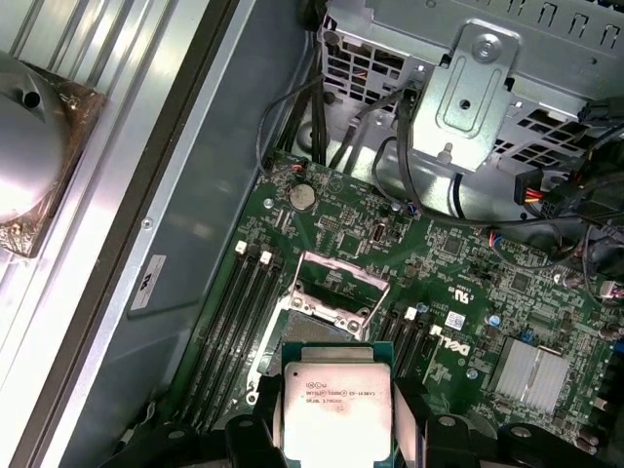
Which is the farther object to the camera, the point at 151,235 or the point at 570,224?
the point at 570,224

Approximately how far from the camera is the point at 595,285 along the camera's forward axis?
29.2 cm

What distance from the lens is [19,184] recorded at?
0.309 metres

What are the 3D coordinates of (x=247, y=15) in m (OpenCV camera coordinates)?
(-0.028, -0.096, 0.164)

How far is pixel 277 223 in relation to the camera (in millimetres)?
307

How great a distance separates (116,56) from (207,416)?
1.075ft

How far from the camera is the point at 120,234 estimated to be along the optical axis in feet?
0.519

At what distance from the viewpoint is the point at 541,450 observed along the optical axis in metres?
0.093

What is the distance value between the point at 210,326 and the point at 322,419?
0.174m

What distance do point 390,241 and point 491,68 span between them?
136mm

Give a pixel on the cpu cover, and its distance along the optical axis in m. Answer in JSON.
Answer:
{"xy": [343, 277], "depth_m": 0.302}

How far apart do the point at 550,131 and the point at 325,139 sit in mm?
162

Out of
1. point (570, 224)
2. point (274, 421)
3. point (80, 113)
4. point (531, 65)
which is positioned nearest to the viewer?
point (274, 421)

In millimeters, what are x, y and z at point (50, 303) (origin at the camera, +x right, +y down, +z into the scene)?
(-233, 57, 340)

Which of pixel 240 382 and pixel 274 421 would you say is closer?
pixel 274 421

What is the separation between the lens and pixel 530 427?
10.2 cm

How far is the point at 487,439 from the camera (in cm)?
10.4

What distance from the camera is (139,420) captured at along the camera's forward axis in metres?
0.272
